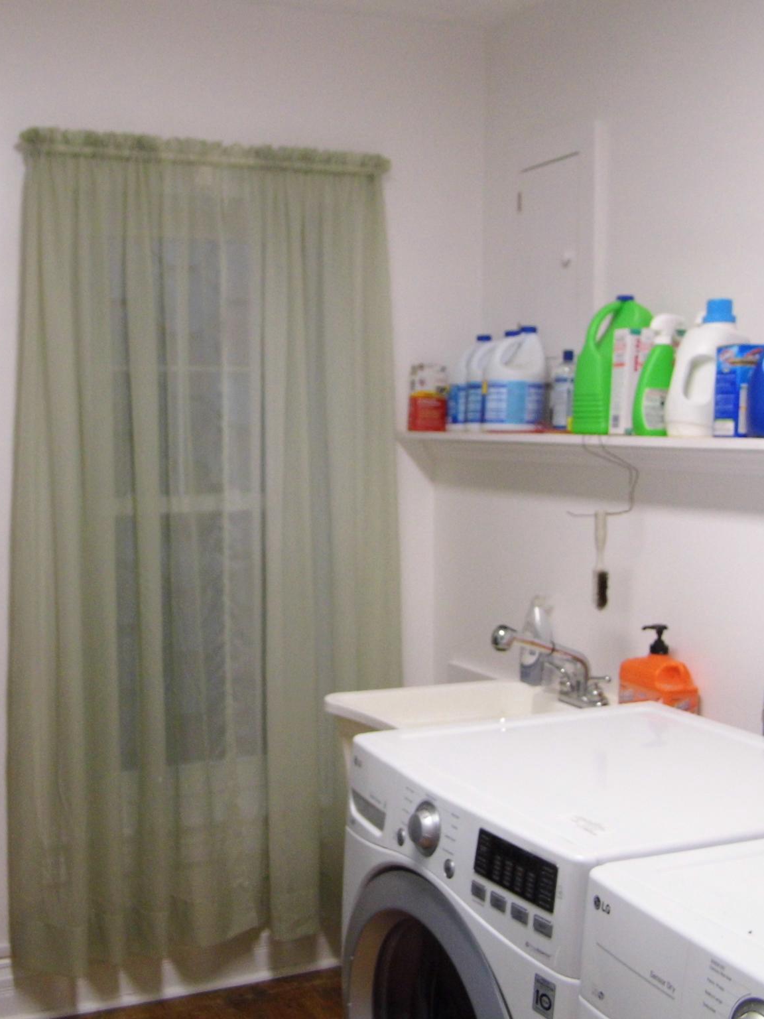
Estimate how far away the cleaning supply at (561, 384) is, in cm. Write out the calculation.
Edges: (564, 349), (558, 430)
Real size ≈ 19.4 cm
Size in the image = sqrt((564 - 558)^2 + (430 - 349)^2) = 81 px
Focal length ≈ 1140 px
Depth = focal length * real size / size in the image = 1140 * 19.4 / 81 = 273.0 cm
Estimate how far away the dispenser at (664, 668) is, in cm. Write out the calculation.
Edges: (660, 623), (660, 703)
Real size ≈ 17.0 cm
Size in the image = 703 - 623 = 80 px
Depth = focal length * real size / size in the image = 1140 * 17.0 / 80 = 242.2 cm
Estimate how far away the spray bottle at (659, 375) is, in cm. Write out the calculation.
Edges: (663, 313), (648, 436)
Real size ≈ 26.9 cm
Size in the image = sqrt((663 - 648)^2 + (436 - 313)^2) = 124 px
Depth = focal length * real size / size in the image = 1140 * 26.9 / 124 = 247.3 cm
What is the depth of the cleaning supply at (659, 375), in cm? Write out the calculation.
Edges: (663, 313), (647, 436)
Real size ≈ 26.8 cm
Size in the image = sqrt((663 - 647)^2 + (436 - 313)^2) = 124 px
Depth = focal length * real size / size in the image = 1140 * 26.8 / 124 = 246.4 cm
